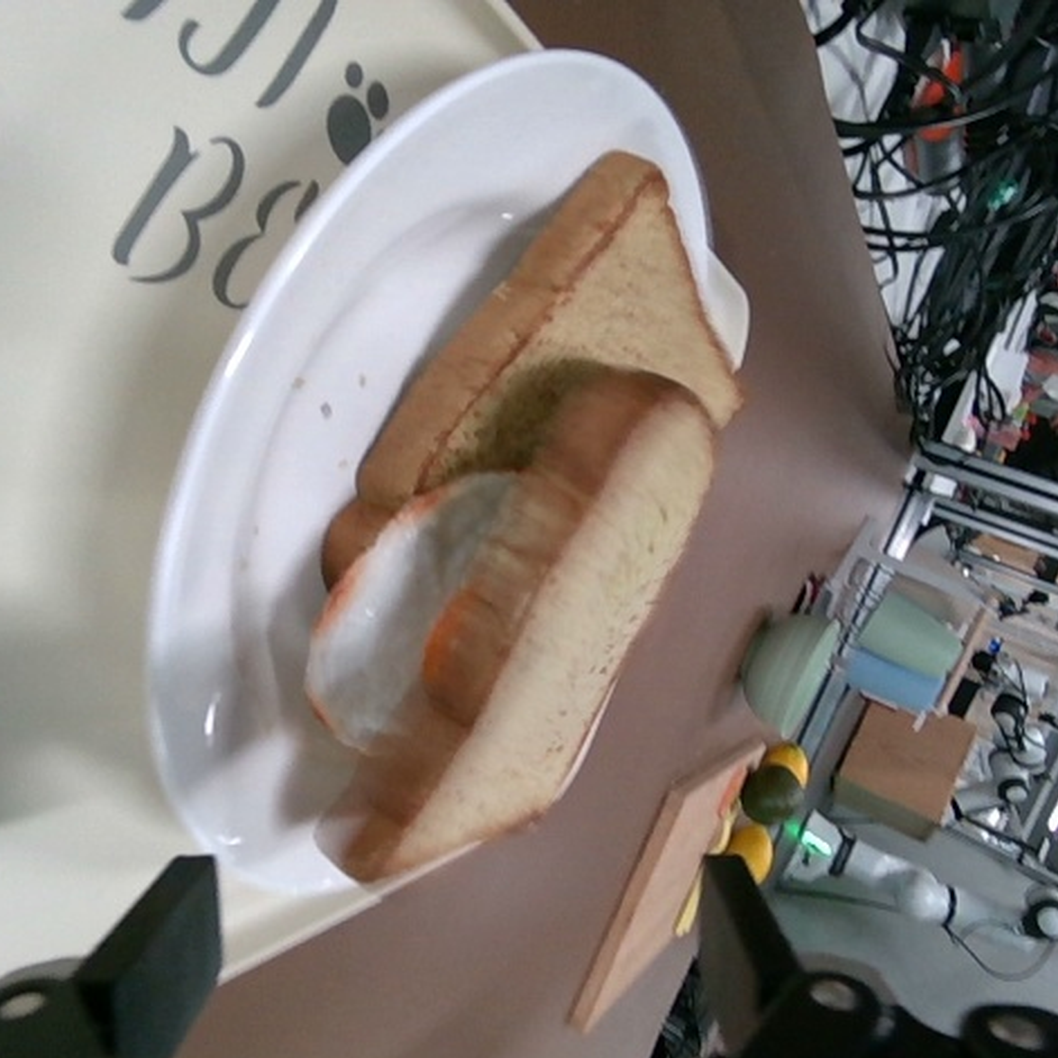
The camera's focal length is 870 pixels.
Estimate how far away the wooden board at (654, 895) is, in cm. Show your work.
Actual size ≈ 28.2 cm
Opposite edges: (590, 1028), (722, 758)
Apparent size = √((722 - 590)² + (1028 - 758)²) = 301 px
Distance from the camera = focal length · actual size / apparent size = 870 · 28.2 / 301 = 81.5 cm
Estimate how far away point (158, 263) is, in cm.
17.2
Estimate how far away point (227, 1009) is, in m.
0.290
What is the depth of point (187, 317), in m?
0.182
